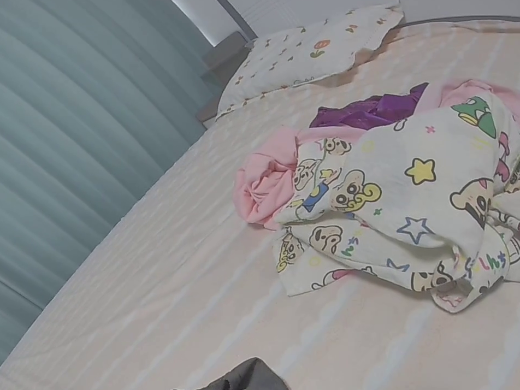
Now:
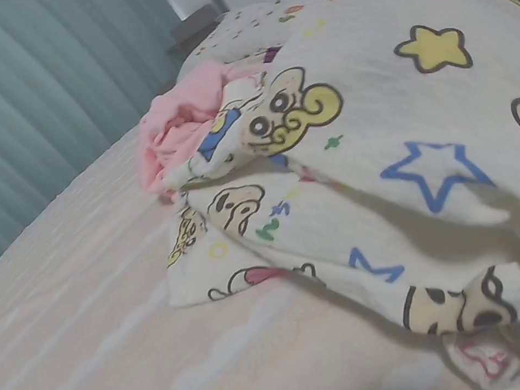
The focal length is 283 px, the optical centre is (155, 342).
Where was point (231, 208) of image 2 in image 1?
[325, 238]
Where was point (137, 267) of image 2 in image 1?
[250, 273]
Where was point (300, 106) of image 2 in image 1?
[362, 192]
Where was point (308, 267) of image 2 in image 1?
[369, 268]
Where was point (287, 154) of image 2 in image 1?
[354, 212]
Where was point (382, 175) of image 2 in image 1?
[397, 231]
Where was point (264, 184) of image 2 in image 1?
[341, 226]
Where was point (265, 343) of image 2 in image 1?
[349, 308]
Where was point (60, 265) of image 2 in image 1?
[168, 275]
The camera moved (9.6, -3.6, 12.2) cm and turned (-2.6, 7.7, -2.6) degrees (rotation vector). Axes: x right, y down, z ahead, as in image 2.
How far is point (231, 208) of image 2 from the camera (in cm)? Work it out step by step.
In image 1: (325, 238)
Lens distortion: too large to triangulate
Depth by eye: about 13.5 cm
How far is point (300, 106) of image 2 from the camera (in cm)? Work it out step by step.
In image 1: (362, 192)
Lens distortion: too large to triangulate
Depth by eye: about 8.3 cm
